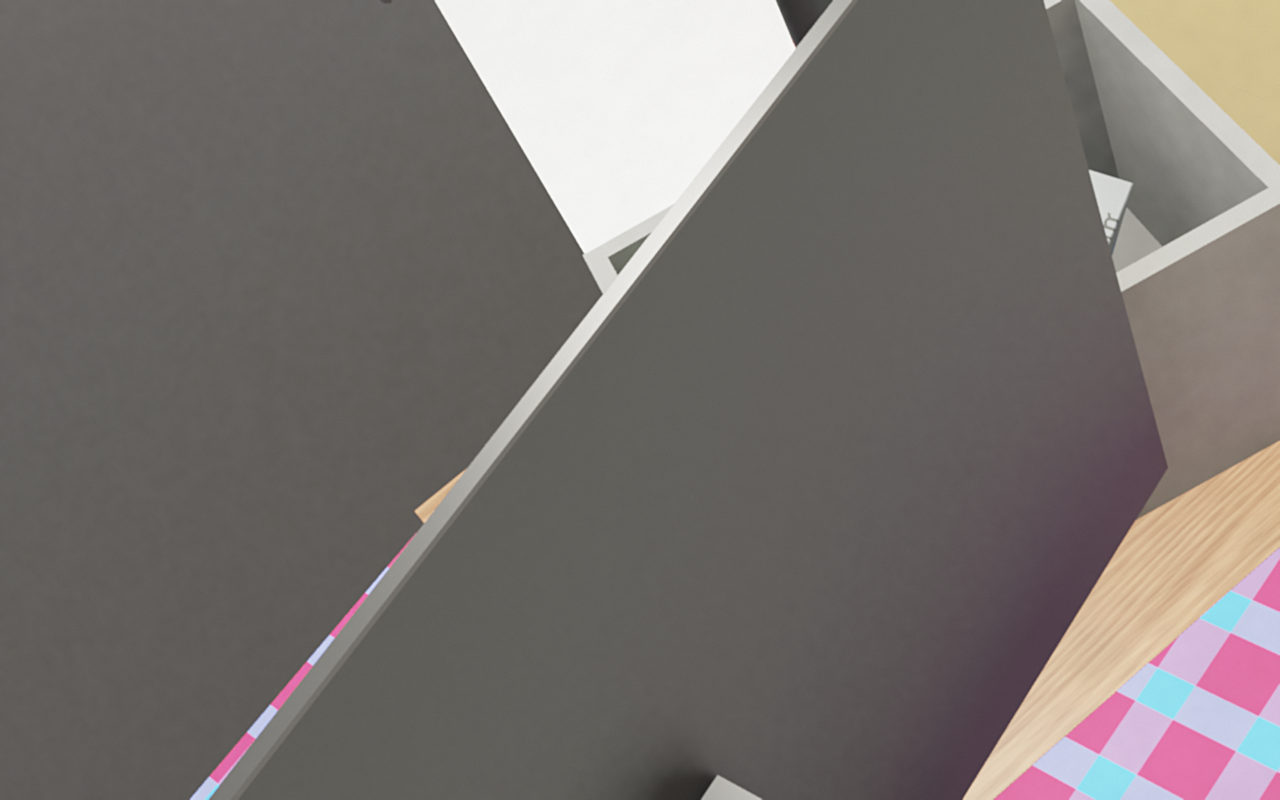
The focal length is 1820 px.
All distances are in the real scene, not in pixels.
Measured point to point, pixel x=778, y=165 and pixel x=1153, y=243 are 22.1 inches apart.
Of pixel x=1137, y=248 and pixel x=966, y=387, the one farther from the camera is pixel x=1137, y=248.
Seen from the camera, pixel x=1153, y=243 lies at a depth of 41.1 inches.
